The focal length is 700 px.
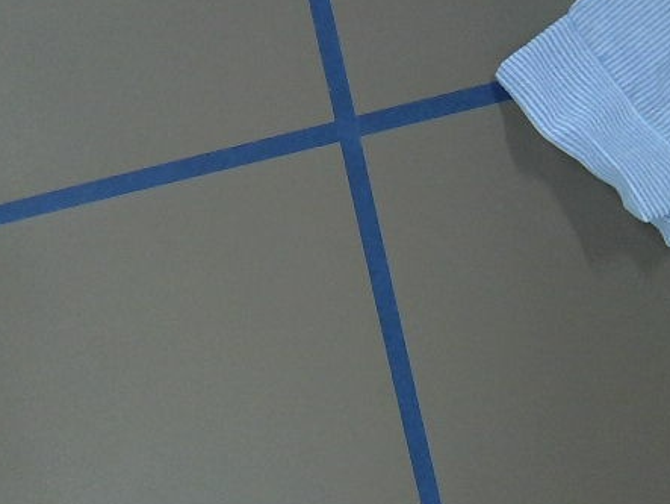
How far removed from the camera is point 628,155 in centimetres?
32.0

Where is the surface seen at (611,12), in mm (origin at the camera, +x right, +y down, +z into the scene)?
(125, -108, 329)

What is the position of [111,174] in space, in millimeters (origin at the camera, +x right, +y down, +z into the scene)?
(-111, -38, 345)

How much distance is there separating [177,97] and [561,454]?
0.255 m

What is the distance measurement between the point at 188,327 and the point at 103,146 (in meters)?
0.099

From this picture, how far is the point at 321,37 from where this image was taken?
1.110 ft

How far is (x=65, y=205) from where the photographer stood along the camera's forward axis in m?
0.346

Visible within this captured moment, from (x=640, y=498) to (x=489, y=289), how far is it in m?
0.125

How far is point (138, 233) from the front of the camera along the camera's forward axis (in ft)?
1.136

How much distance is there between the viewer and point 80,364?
35.1 centimetres

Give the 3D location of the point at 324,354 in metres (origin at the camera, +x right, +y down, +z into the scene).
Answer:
(-0.005, 0.051, 0.346)

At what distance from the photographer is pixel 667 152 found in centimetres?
32.4

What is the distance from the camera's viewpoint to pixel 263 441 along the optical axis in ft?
1.144

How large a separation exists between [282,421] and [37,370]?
0.421 feet

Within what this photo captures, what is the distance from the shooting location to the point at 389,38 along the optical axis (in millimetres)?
338

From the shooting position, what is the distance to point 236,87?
34.1cm

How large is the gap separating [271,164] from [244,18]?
0.230 feet
